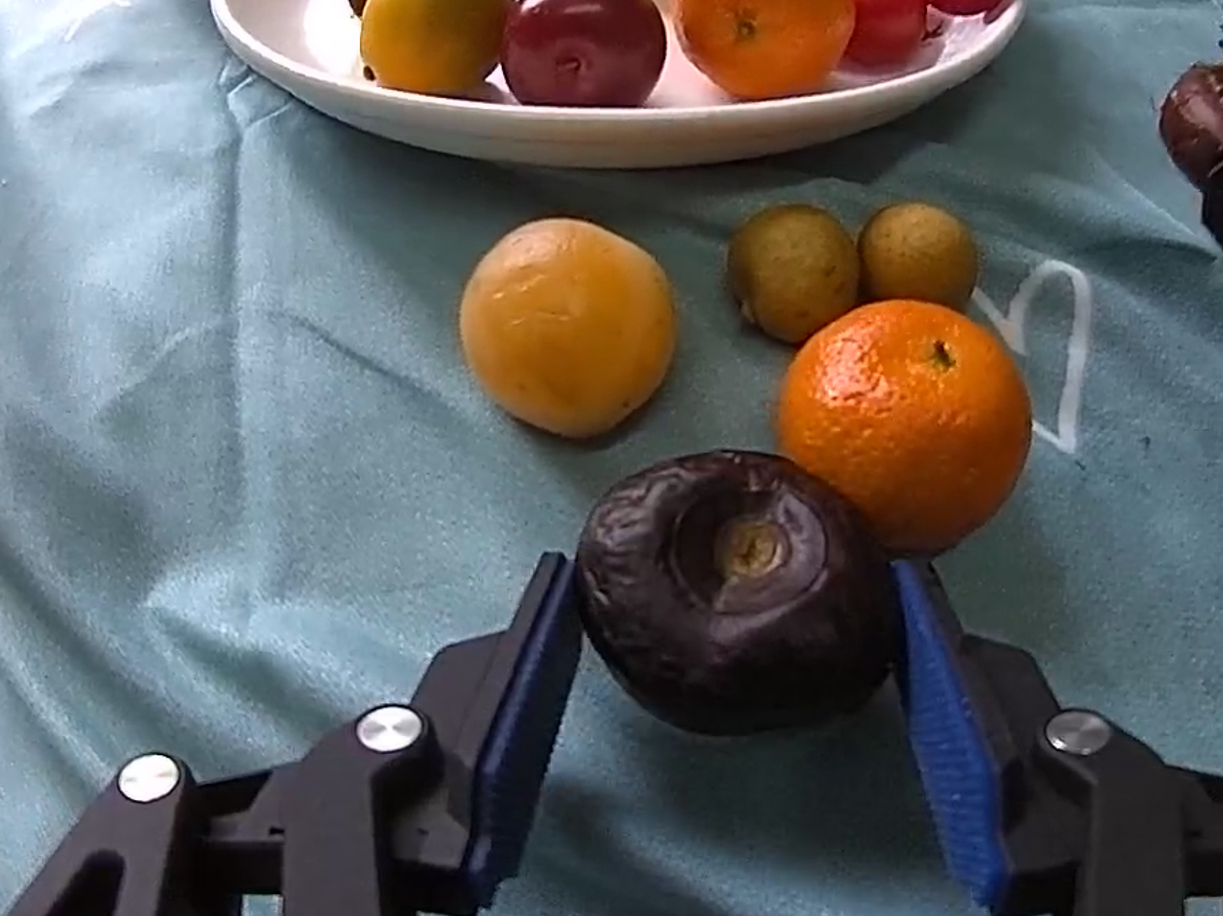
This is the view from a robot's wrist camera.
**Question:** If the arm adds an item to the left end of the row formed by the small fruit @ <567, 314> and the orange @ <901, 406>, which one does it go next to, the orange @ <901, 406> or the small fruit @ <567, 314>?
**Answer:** The small fruit

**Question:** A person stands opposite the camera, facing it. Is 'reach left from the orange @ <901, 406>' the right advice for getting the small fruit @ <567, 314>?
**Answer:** No

